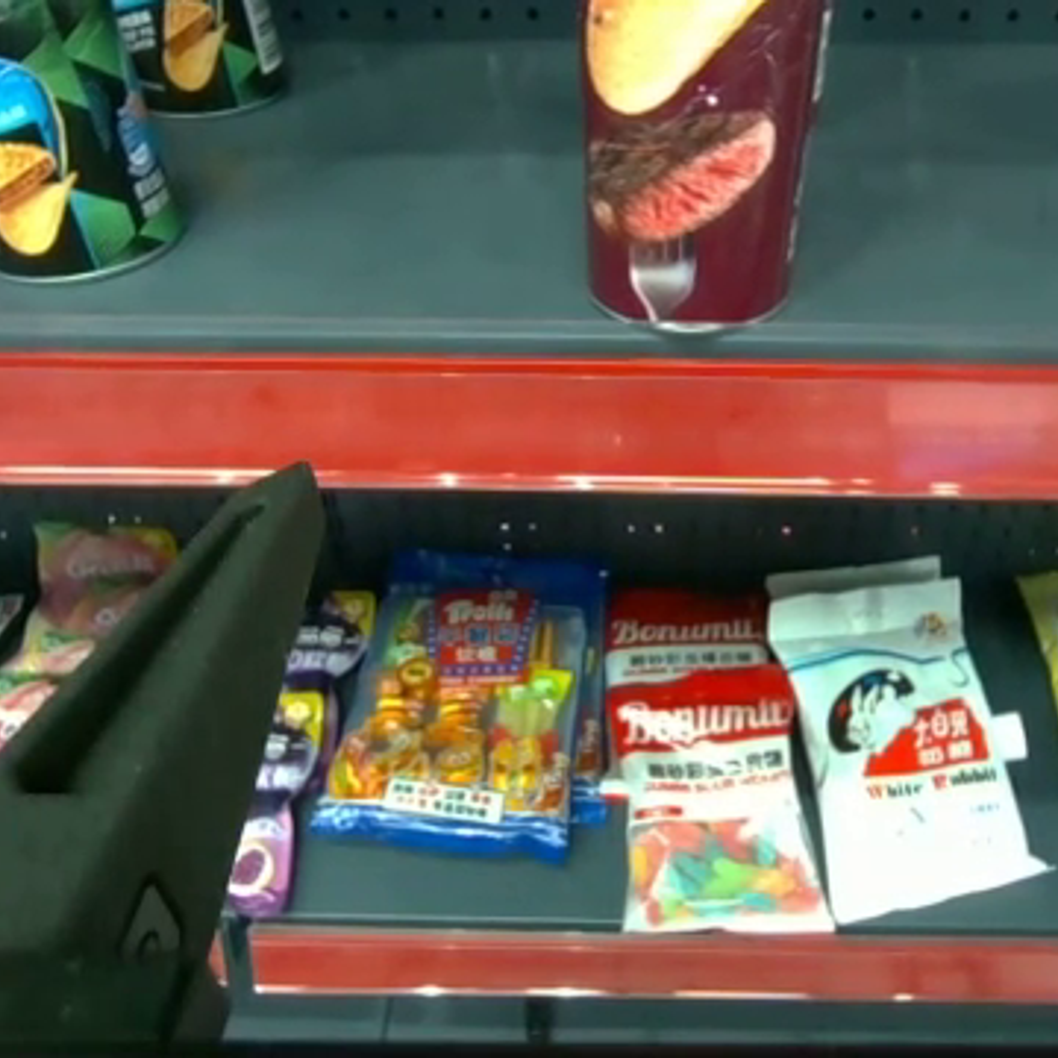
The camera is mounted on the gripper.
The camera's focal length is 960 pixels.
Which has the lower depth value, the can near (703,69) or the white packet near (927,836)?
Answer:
Between the white packet near (927,836) and the can near (703,69), the nearer to the camera turns out to be the can.
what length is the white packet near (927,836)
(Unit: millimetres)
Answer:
A ruler laid along the white packet near (927,836) would read about 211 millimetres.
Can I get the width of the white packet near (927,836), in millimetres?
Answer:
The span of the white packet near (927,836) from edge to edge is 122 millimetres.
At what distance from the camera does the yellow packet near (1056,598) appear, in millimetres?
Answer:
The yellow packet near (1056,598) sits 742 millimetres from the camera.
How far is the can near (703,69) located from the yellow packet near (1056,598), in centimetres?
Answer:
The segment joining the can near (703,69) and the yellow packet near (1056,598) has a length of 61.9 centimetres.
